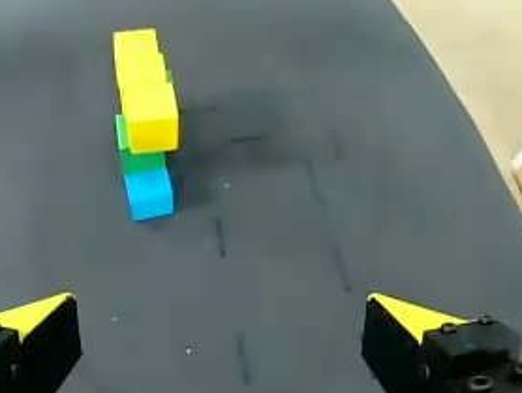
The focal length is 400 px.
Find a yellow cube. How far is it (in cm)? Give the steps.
Pixel: (151, 104)
Opposite edges: (148, 86), (153, 152)
Span in the image = √((153 − 148)² + (152 − 86)²) = 66 px
Physical span ≈ 4.0 cm
Distance from the camera = focal length × physical span / span in the image = 400 × 4.0 / 66 = 24.2 cm
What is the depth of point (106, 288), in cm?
24.9
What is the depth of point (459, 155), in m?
0.35
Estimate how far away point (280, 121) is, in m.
0.35
